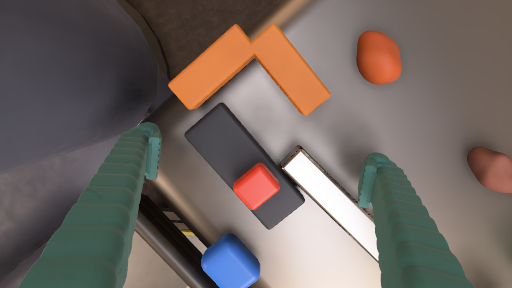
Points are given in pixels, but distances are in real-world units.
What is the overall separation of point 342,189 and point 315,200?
0.029 metres

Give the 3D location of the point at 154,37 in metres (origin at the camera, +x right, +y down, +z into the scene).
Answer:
(-0.431, -0.452, 1.316)

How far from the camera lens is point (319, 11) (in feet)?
0.984

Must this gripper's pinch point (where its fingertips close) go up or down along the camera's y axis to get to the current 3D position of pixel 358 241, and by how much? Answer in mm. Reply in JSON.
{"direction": "down", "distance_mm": 82}

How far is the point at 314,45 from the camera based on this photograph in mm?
305

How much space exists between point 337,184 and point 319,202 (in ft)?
0.082

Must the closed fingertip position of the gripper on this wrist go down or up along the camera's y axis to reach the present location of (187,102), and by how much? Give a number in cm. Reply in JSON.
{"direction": "up", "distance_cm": 5.3}

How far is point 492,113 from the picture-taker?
316 millimetres

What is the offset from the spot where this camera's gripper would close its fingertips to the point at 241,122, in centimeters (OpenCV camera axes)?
(-1.9, -3.9, 1.5)

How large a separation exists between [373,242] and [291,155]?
0.401 ft

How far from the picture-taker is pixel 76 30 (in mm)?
278

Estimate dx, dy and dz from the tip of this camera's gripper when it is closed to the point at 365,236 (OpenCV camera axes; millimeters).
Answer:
(106, 76, 9)

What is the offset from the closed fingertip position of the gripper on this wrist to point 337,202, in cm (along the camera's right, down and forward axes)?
(7.6, 4.1, 0.3)

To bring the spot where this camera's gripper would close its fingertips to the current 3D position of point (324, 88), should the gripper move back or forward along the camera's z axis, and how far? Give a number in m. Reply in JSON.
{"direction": "back", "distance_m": 0.035}

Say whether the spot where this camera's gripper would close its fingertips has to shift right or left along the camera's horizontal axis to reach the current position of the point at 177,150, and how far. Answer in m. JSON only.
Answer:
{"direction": "left", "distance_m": 0.086}

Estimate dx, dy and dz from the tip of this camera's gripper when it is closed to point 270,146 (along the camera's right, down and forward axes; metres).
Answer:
(0.010, -0.014, 0.019)

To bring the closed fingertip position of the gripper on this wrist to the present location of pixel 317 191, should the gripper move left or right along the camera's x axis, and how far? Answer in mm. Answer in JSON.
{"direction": "right", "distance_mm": 56}

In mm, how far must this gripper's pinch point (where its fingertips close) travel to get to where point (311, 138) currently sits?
60

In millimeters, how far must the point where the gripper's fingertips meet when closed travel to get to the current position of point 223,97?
75

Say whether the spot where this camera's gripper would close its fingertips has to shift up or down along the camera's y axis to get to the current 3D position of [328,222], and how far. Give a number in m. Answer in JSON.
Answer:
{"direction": "down", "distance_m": 0.068}
